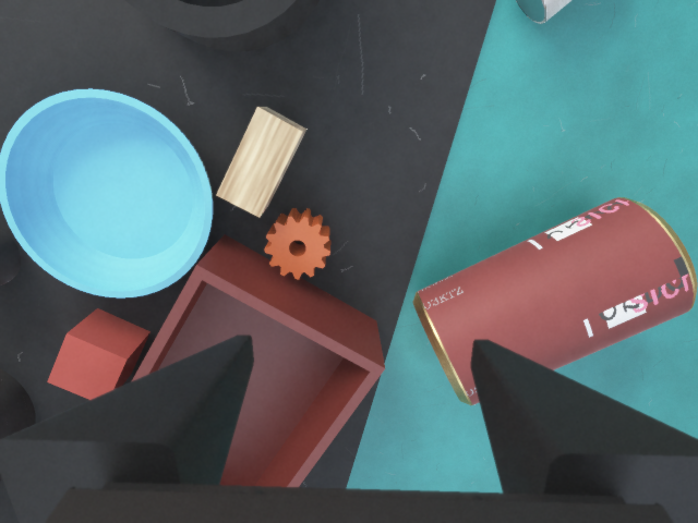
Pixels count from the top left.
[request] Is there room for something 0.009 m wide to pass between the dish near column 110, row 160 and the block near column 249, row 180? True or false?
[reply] False.
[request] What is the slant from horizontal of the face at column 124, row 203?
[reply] Roughly 0°.
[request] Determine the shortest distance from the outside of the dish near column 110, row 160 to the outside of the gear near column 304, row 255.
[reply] Roughly 0.028 m.
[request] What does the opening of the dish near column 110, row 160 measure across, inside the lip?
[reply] Roughly 0.098 m.
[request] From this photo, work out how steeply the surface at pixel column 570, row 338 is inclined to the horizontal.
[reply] Roughly 7°.
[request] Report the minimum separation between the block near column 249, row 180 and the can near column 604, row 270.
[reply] Roughly 0.091 m.
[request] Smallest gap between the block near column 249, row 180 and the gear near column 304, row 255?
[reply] Roughly 0.008 m.
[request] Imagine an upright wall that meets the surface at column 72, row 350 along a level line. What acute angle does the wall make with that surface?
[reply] Roughly 90°.
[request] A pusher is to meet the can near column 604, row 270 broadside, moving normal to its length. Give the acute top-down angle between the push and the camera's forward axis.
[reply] Roughly 27°.
